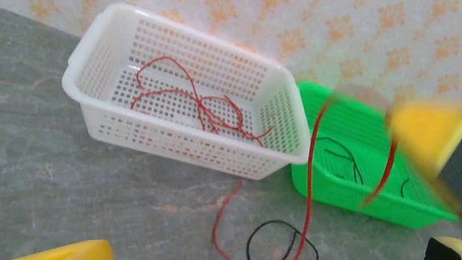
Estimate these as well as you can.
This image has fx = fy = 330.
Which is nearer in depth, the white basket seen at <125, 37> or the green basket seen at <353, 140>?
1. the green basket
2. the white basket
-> 2
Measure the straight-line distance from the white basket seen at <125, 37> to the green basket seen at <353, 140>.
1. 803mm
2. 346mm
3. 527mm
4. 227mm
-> 3
